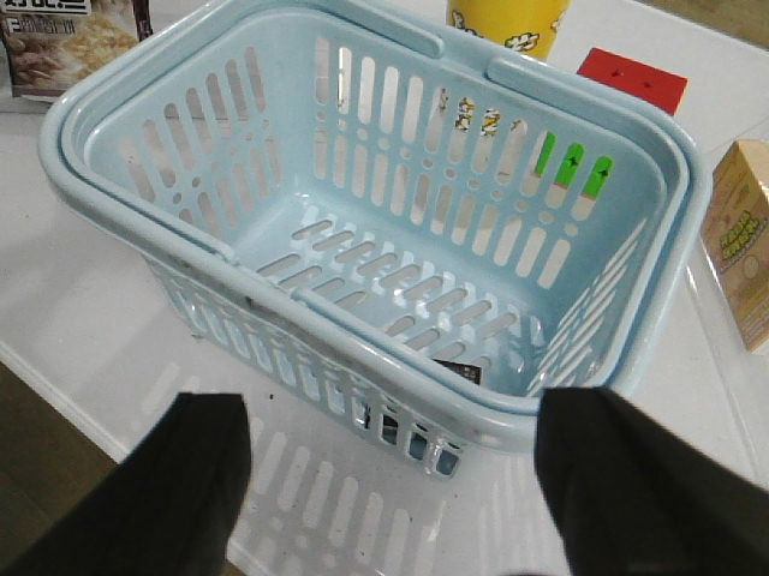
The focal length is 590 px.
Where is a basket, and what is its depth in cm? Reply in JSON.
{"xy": [393, 209], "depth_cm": 48.8}
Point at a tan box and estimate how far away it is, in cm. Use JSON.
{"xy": [735, 234], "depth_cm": 47.6}
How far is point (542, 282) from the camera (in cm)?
45.2
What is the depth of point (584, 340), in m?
0.305
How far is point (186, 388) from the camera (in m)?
0.421
